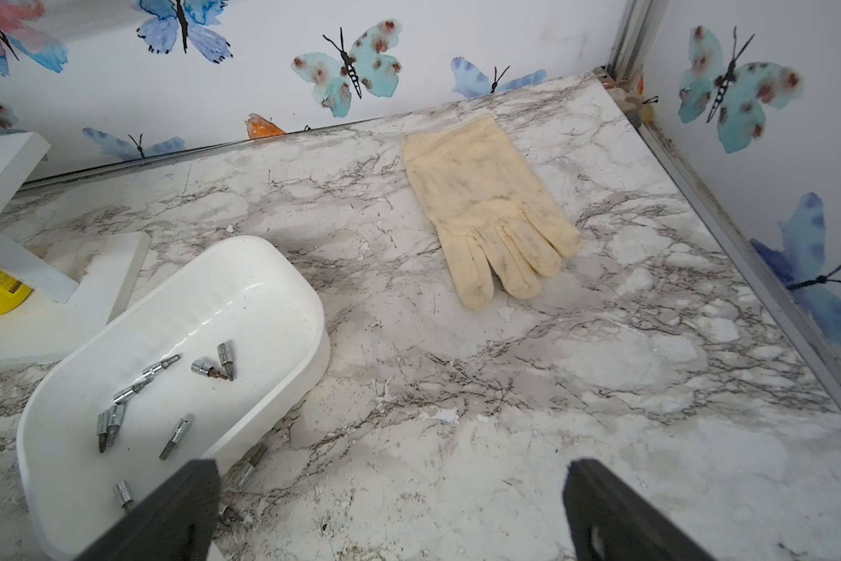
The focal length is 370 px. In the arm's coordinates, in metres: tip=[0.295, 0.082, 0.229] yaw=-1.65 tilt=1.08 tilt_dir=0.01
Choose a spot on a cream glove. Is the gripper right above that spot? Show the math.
Cream glove: at (487, 203)
Spot straight below the gripper: (427, 527)
Offset right in the image ≈ 0.081 m
Offset up in the image ≈ 0.278 m
Image right, in the arm's axes = (cos(yaw), sin(yaw)) = (cos(-1.65), sin(-1.65)) = (-0.079, -0.997)
Image up, in the arm's axes = (-sin(yaw), cos(yaw)) = (0.997, -0.079)
Move = offset right × image right + offset up × image up = 0.081 × (-0.079, -0.997) + 0.278 × (0.997, -0.079) = (0.271, -0.103) m
New position = tip + move = (0.295, 0.082) + (0.271, -0.103) = (0.566, -0.021) m
Distance to move = √(0.271² + (-0.103)²) = 0.290 m
Lined up (within 0.02 m)? 0.290 ≥ 0.02, so no
